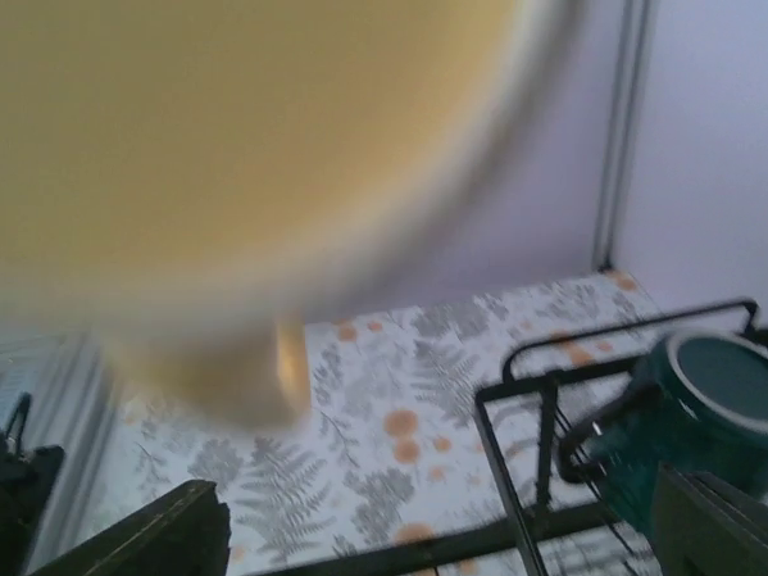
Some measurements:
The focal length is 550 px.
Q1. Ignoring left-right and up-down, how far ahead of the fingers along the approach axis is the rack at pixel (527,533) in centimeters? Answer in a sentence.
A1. It's 11.8cm.

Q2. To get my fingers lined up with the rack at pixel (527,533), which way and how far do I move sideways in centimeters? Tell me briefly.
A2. About 3.6cm right.

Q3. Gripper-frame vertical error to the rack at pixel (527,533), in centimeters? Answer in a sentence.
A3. It's 13.2cm down in the gripper's frame.

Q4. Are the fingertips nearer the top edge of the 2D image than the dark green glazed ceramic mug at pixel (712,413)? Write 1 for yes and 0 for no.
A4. 0.

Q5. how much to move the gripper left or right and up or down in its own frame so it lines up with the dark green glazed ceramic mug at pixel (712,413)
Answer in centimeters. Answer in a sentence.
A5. The gripper should go 11.5cm right and 7.3cm down.

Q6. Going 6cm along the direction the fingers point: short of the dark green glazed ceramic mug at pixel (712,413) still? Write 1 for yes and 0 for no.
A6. 1

